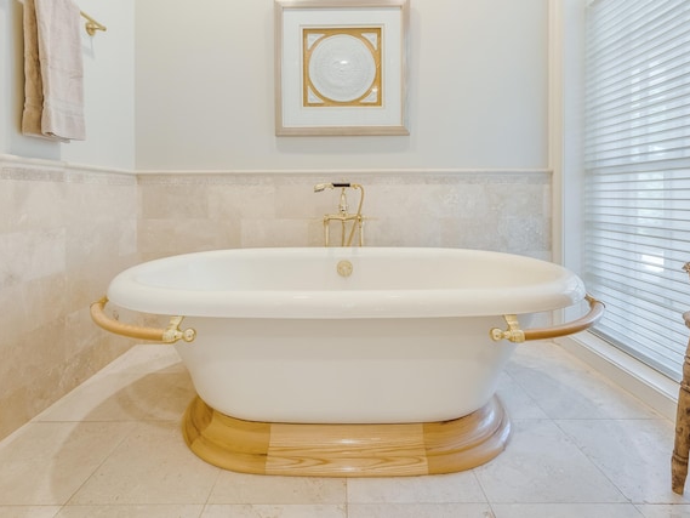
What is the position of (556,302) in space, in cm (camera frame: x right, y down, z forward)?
(53, 11, 104)

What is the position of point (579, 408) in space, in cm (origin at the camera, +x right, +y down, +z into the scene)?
(88, 56, 154)

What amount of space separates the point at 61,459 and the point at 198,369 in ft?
1.68

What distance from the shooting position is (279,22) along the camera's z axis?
2134 mm

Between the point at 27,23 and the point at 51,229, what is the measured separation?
72 centimetres

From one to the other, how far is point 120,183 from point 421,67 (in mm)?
1675

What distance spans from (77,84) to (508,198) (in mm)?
2059

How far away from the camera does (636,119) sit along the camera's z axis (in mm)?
1745

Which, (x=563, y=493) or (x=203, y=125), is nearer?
(x=563, y=493)

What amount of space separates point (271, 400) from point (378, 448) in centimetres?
34

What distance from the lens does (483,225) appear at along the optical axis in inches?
87.7

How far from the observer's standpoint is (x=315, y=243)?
2221 millimetres

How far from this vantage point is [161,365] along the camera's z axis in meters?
1.95

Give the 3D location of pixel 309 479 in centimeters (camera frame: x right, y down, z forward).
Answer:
(-10, 62, 115)

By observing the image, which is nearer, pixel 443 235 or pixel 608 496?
pixel 608 496

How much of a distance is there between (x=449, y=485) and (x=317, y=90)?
1892 mm

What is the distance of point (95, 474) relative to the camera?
3.81 feet

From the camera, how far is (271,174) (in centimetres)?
218

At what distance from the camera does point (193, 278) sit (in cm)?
170

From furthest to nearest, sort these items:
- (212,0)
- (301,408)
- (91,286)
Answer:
(212,0) → (91,286) → (301,408)

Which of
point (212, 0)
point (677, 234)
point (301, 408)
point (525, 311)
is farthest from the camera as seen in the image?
point (212, 0)

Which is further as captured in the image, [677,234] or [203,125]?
[203,125]

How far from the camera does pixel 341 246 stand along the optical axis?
6.83ft
